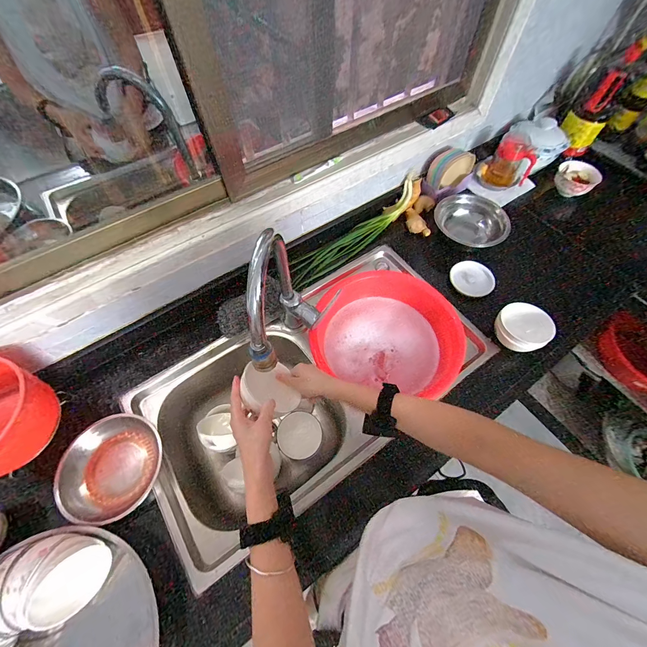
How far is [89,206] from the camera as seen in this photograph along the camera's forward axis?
0.956 m

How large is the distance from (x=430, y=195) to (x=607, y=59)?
2.476 feet

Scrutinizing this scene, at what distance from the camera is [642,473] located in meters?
1.169

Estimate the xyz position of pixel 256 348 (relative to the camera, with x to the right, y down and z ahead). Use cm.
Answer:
(-10.0, 3.7, 45.5)

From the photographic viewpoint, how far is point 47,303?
0.558 metres

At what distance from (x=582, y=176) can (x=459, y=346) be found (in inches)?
27.48

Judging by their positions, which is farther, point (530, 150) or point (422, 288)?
point (530, 150)

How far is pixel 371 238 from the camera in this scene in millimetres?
896

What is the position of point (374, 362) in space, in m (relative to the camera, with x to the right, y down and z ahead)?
(0.128, 0.098, 0.767)

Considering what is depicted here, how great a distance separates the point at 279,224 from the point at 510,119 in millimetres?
895

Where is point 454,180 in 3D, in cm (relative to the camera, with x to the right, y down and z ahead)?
(38.3, -42.0, 89.8)

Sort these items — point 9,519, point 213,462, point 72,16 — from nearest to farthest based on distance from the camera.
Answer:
point 9,519 → point 213,462 → point 72,16

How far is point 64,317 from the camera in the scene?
0.574m

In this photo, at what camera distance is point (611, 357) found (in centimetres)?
97.4

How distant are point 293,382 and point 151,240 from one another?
420 millimetres

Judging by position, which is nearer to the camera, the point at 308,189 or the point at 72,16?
the point at 308,189

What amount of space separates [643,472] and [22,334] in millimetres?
1941

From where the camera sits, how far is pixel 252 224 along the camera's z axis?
68.6 centimetres

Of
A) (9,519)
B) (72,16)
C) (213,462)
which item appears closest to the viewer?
(9,519)

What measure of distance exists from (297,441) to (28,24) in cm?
130.1

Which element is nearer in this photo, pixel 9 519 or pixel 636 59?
pixel 9 519

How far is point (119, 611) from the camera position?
494mm

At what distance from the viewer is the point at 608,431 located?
1232 mm
